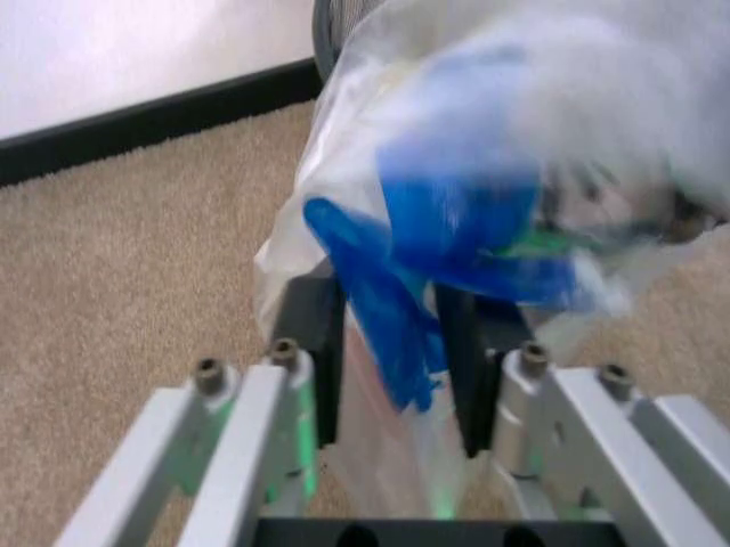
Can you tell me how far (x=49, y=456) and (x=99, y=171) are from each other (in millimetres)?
284

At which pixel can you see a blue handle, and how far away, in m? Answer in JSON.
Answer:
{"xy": [388, 309], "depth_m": 0.124}

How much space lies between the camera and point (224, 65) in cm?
49.6

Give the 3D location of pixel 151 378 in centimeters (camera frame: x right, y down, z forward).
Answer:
(-22.6, 8.2, 39.7)

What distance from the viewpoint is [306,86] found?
554 millimetres

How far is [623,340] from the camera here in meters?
0.403

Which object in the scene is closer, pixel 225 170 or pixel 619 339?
pixel 619 339

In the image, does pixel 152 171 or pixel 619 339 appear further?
pixel 152 171

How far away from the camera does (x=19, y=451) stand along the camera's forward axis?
0.363m

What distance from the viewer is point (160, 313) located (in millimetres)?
427

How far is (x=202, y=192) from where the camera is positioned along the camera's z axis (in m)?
0.497

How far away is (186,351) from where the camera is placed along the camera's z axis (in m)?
0.409

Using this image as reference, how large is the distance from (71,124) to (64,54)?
0.074 meters

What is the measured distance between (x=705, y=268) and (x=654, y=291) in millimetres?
75

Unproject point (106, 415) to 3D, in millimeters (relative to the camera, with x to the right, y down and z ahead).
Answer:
(-264, 107, 381)

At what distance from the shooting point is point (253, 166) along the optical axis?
0.516m

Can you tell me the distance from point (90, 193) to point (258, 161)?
221 mm
